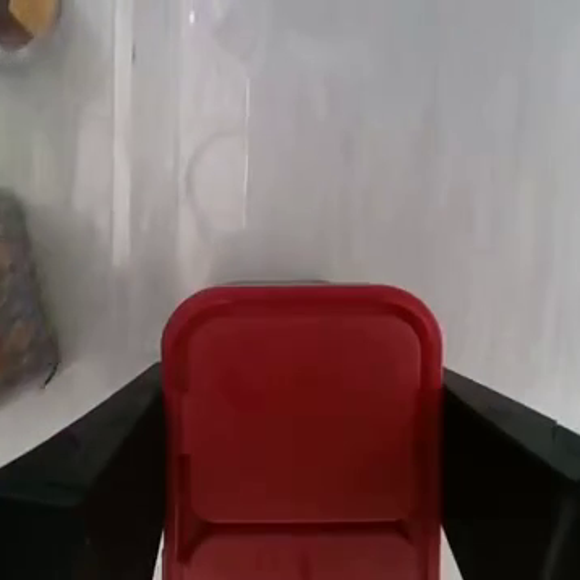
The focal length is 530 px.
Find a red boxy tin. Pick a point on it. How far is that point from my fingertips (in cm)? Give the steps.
Where the fingertips would meet: at (298, 384), depth ≈ 10.9 cm
Red boxy tin: at (302, 363), depth ≈ 8.4 cm
Forward = object depth - fingertip depth = 8.4 - 10.9 = -2.5 cm
Right of the fingertips ≈ -0.2 cm
Down from the fingertips ≈ -0.7 cm
Total distance = sqrt(forward^2 + right^2 + down^2) = sqrt((-2.5)^2 + (-0.2)^2 + (-0.7)^2) = 2.6 cm
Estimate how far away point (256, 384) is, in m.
0.09
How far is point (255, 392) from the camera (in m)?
0.09
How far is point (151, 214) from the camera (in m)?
0.17
